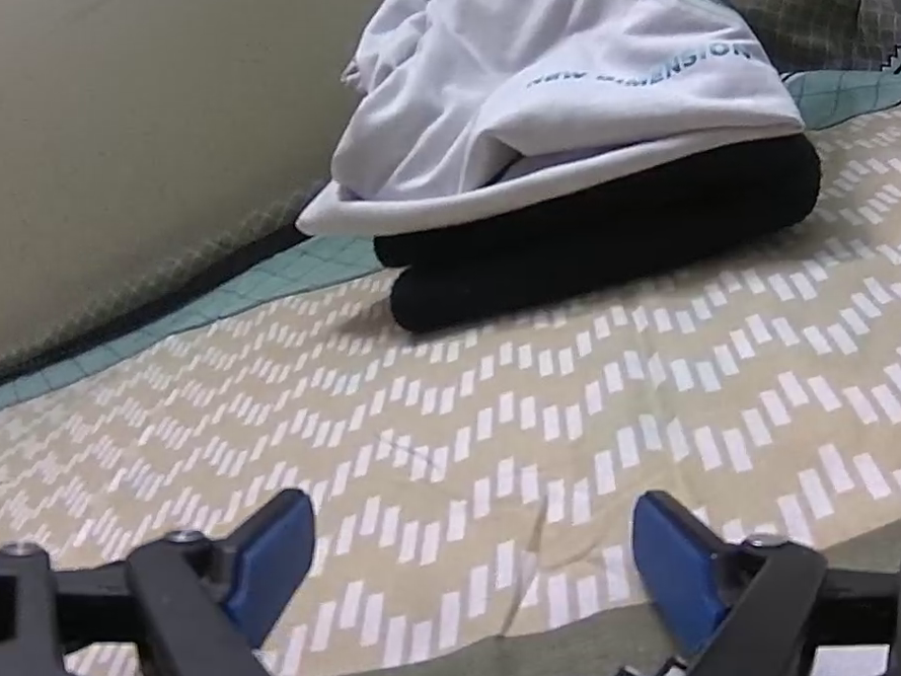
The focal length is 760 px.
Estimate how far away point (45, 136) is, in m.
0.503
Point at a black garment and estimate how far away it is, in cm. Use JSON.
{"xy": [670, 216], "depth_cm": 28.1}
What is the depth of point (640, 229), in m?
0.284
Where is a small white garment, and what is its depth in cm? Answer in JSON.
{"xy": [574, 61], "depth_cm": 31.4}
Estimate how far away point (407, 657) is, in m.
0.164
